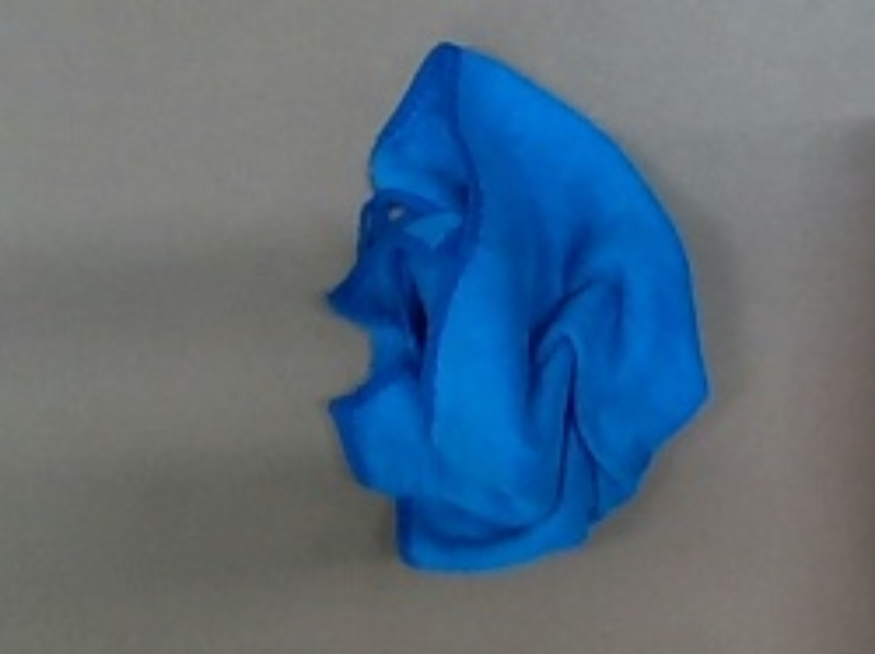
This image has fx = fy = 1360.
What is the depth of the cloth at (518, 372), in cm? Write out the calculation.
Real size ≈ 16.1 cm
Edges: (509, 69), (524, 562)
Apparent size = √((524 - 509)² + (562 - 69)²) = 493 px
Distance = focal length · real size / apparent size = 1360 · 16.1 / 493 = 44.4 cm
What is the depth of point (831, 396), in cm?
46.4
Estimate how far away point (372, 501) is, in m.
0.474
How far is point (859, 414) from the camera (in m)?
0.464
